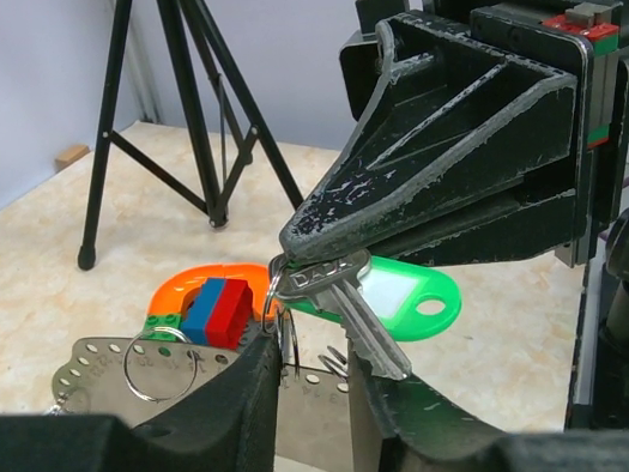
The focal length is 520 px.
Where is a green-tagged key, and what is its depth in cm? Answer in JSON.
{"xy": [404, 289], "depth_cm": 11.4}
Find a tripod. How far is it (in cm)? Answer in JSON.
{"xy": [200, 22], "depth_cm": 42.0}
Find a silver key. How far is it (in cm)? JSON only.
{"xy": [324, 283], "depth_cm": 11.9}
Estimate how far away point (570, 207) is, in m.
0.144
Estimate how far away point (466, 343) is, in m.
0.449
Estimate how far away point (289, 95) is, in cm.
77.1
